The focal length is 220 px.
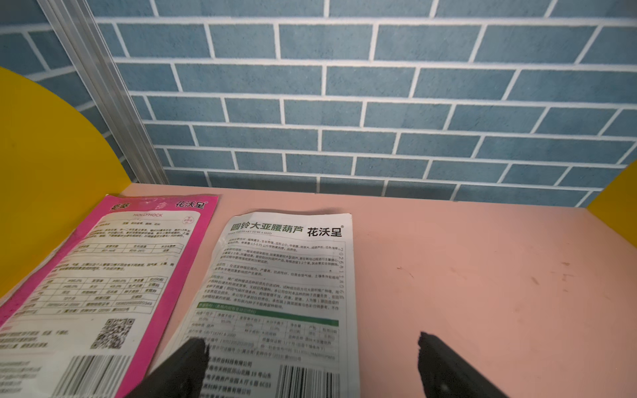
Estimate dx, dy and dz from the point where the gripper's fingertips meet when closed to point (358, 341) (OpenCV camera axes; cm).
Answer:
(2.9, 2.3, 4.1)

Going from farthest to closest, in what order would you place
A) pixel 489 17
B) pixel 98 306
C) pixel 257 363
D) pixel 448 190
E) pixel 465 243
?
1. pixel 448 190
2. pixel 489 17
3. pixel 465 243
4. pixel 98 306
5. pixel 257 363

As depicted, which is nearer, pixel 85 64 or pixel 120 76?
pixel 85 64

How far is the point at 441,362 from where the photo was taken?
7.4cm

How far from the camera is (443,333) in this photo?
0.140 m

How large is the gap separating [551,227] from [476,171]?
0.188 m

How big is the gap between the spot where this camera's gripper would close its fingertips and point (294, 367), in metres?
0.044

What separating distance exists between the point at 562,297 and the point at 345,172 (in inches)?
11.67

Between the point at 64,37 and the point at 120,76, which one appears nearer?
the point at 64,37

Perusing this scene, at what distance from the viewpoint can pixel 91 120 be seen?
0.304 meters

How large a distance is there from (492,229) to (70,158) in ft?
1.255

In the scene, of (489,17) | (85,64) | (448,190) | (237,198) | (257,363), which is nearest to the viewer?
(257,363)

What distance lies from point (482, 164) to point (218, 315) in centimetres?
42.6

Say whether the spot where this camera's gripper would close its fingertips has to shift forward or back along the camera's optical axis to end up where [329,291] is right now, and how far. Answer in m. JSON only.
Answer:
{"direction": "forward", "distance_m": 0.063}

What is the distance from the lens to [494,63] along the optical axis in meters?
0.281

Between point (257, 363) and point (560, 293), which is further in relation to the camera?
point (560, 293)

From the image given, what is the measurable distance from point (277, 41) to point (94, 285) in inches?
12.15

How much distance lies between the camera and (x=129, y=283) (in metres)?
0.162

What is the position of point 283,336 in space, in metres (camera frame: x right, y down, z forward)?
(-0.017, 0.071, 0.137)

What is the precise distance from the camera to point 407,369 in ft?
0.414

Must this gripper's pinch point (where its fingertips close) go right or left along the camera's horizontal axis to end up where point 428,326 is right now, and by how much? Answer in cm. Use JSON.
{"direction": "right", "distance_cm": 7.5}

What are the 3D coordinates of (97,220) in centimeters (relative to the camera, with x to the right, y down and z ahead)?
(-19.7, 0.5, 20.5)

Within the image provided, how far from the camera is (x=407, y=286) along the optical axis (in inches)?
6.39

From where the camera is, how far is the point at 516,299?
0.157 m

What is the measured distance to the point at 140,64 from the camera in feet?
1.046

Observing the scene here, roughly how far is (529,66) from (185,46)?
44.4 centimetres

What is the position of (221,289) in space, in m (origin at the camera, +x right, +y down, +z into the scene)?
(-0.064, 0.050, 0.159)
